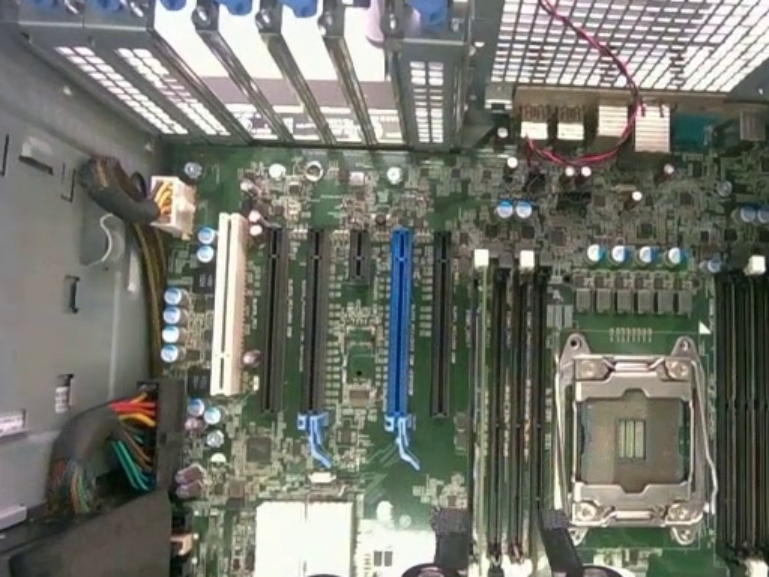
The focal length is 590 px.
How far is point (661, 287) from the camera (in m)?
0.303
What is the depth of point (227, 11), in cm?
18.9
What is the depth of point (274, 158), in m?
0.299
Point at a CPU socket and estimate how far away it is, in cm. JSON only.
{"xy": [631, 441], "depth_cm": 29.4}
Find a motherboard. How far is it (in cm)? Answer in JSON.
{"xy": [494, 332], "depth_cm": 29.6}
